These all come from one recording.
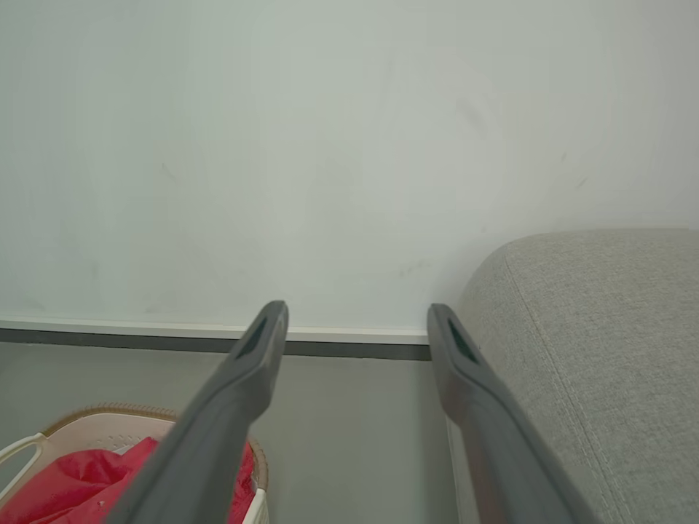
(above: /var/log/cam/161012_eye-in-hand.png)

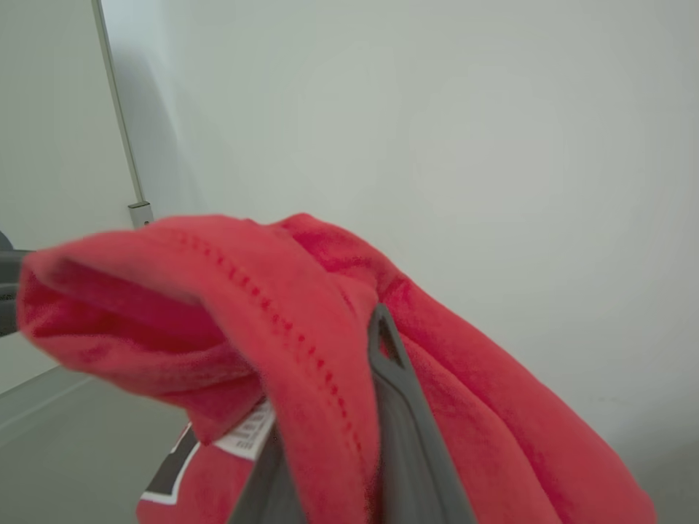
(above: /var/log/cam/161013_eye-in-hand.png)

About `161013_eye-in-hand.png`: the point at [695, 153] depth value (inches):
14
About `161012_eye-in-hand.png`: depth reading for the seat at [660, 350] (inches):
8
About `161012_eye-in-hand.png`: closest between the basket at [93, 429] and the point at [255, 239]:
basket at [93, 429]
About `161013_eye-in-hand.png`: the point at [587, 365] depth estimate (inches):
19
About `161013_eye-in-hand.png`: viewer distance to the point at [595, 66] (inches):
15
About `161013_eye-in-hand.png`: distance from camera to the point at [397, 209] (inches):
24
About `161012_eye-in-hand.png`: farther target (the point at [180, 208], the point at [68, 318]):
point at [68, 318]
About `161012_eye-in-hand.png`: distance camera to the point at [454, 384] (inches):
3
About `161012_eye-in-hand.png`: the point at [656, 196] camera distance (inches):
18
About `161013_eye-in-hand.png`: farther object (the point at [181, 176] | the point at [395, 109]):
point at [181, 176]
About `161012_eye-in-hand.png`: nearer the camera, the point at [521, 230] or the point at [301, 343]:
point at [521, 230]
